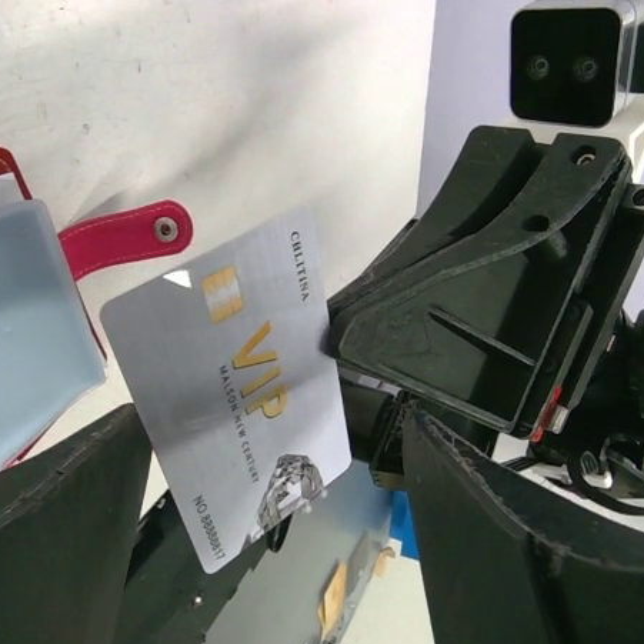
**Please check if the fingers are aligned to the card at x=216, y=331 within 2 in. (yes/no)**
yes

